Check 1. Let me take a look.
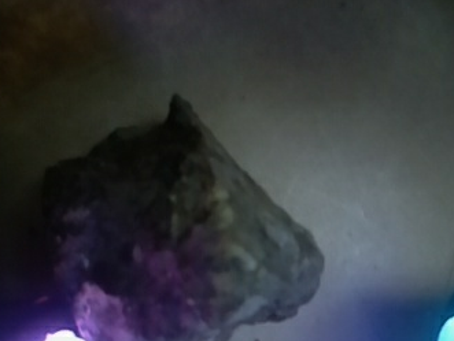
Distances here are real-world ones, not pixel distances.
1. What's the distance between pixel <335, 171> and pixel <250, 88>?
A string stretched from pixel <335, 171> to pixel <250, 88> would measure 2.4 centimetres.
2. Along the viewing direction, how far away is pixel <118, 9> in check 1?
The range from the camera to pixel <118, 9> in check 1 is 9.1 centimetres.
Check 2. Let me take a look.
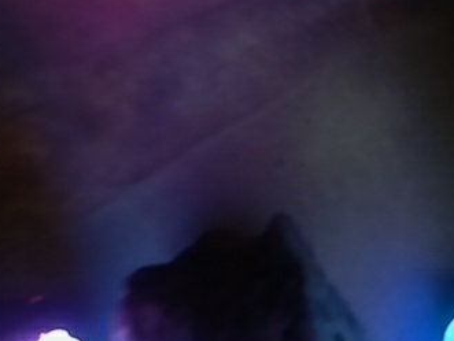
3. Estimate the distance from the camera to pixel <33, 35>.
Measured from the camera, pixel <33, 35> is 10.0 centimetres away.
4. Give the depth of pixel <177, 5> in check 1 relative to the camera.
The distance from the camera to pixel <177, 5> in check 1 is 9.2 centimetres.
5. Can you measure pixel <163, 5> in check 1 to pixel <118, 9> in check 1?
The segment joining pixel <163, 5> in check 1 and pixel <118, 9> in check 1 has a length of 0.9 centimetres.
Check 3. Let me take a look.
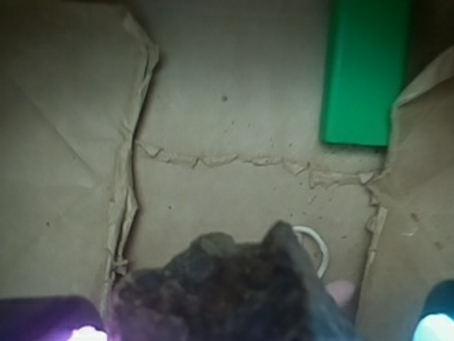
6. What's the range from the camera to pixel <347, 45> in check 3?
Seen from the camera, pixel <347, 45> in check 3 lies at a depth of 17.8 centimetres.
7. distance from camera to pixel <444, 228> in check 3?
Seen from the camera, pixel <444, 228> in check 3 lies at a depth of 19.2 centimetres.
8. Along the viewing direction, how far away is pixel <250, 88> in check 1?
Looking through the camera, pixel <250, 88> in check 1 is about 9.3 centimetres away.
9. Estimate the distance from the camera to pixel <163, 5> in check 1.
Along the camera's viewing axis, pixel <163, 5> in check 1 is 9.1 centimetres out.
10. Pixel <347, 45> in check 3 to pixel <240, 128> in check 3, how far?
The distance from pixel <347, 45> in check 3 to pixel <240, 128> in check 3 is 5.5 centimetres.
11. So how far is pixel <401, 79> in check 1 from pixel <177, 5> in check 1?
From pixel <401, 79> in check 1 to pixel <177, 5> in check 1 it is 4.9 centimetres.
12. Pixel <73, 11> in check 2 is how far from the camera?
Pixel <73, 11> in check 2 sits 10.0 centimetres from the camera.
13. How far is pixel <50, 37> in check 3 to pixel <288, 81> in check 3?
In the real scene, pixel <50, 37> in check 3 and pixel <288, 81> in check 3 are separated by 10.1 centimetres, point to point.
